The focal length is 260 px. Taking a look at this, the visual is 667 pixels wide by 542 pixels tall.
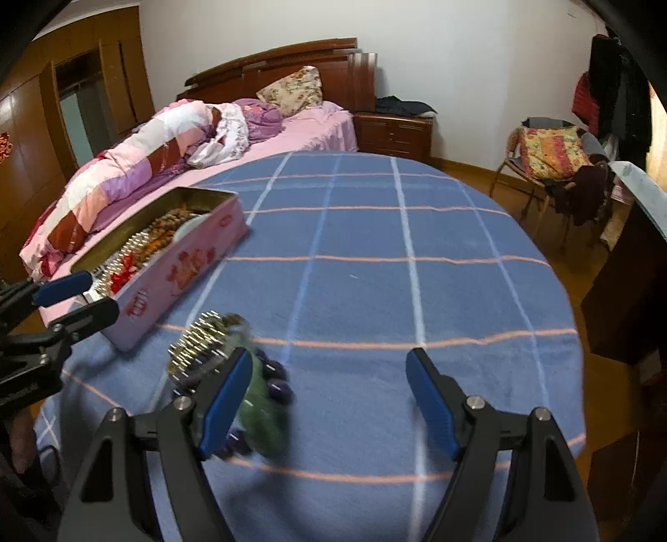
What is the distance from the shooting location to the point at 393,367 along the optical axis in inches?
6.04

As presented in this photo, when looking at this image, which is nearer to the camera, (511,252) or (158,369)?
(158,369)

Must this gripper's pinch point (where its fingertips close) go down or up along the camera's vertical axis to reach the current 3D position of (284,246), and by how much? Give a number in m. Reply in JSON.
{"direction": "up", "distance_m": 0.075}

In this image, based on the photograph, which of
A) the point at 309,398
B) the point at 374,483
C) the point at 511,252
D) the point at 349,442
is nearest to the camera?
the point at 374,483

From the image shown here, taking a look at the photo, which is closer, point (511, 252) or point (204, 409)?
point (204, 409)

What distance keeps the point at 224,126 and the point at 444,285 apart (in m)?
1.196

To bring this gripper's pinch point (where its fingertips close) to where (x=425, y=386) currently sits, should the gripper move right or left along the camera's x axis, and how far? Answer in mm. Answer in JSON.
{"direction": "right", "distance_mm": 37}

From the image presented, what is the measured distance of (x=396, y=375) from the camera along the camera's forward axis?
15.0 centimetres

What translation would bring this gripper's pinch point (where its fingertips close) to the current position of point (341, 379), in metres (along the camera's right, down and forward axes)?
(0.009, 0.023, 0.023)

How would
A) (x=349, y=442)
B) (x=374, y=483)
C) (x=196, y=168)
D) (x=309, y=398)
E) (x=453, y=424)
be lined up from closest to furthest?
(x=453, y=424), (x=374, y=483), (x=349, y=442), (x=309, y=398), (x=196, y=168)

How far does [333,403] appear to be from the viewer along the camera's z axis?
142 millimetres

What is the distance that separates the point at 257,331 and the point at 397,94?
6.751 ft

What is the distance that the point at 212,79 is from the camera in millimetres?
1600

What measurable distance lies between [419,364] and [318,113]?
1.690m

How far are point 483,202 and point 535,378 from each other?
0.233m

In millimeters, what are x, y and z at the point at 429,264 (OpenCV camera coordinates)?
(92, -18, 214)

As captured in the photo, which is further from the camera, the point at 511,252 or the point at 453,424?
the point at 511,252

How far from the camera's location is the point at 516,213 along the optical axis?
1.283 metres

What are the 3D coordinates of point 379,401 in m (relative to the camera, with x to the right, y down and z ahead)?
(0.032, 0.069, 0.139)

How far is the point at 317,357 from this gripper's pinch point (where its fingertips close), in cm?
3.9

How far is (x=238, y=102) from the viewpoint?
43.20 inches

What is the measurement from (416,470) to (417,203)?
0.272 metres

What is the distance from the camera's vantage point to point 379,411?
13.4cm

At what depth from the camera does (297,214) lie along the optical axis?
0.948 ft

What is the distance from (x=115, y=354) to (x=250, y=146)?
3.807 ft

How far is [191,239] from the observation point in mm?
211

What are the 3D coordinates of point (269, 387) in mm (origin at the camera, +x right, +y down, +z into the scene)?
(-33, 60, 139)
